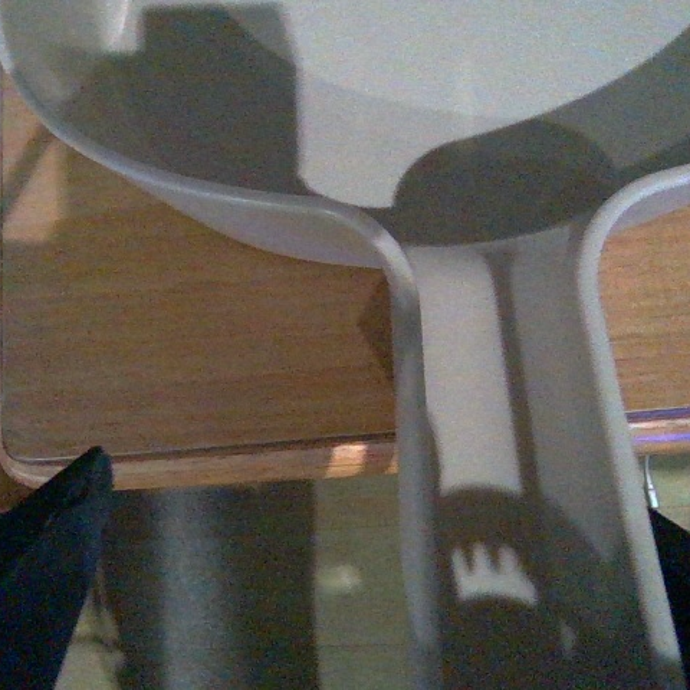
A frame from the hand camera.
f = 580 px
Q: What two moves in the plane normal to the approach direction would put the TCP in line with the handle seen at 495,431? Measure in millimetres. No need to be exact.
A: Right 26 millimetres and up 12 millimetres
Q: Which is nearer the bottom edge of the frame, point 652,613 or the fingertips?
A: Point 652,613
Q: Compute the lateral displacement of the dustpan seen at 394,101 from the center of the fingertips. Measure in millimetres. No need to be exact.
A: Right 25 millimetres
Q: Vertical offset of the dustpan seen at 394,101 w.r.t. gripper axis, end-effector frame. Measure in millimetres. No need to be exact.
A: Up 50 millimetres
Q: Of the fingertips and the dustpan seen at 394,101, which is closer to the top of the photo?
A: The dustpan seen at 394,101
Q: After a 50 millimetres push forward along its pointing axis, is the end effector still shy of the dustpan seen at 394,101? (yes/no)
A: Yes
